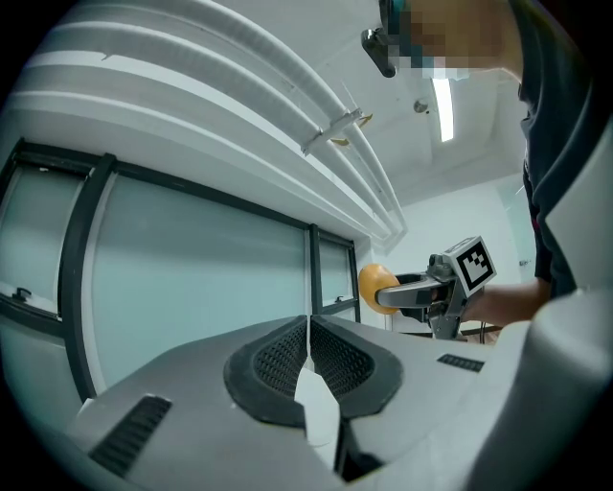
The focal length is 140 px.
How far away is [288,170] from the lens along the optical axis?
39.91 inches

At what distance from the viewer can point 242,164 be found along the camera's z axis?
0.73 meters

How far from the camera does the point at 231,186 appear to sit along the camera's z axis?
85.0cm

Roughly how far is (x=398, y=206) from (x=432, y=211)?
1419 mm

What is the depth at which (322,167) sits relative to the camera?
3.769 ft

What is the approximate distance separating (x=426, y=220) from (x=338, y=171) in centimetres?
247.9

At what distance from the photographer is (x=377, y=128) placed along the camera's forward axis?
5.967 feet

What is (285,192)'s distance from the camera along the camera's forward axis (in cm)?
96.5

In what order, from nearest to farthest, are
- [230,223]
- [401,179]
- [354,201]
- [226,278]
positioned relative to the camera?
1. [226,278]
2. [230,223]
3. [354,201]
4. [401,179]

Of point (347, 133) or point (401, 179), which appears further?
point (401, 179)

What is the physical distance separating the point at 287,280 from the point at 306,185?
840mm

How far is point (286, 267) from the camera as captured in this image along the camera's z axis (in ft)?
4.17

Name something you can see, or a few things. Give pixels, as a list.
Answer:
- potato [374, 285]

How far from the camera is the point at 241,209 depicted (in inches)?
40.89

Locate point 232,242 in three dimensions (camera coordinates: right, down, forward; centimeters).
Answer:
(-53.2, -1.4, 94.7)

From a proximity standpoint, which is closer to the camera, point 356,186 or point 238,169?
point 238,169

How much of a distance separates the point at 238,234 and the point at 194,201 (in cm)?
37.3

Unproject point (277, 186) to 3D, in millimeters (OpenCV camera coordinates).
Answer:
(-202, -380, 900)
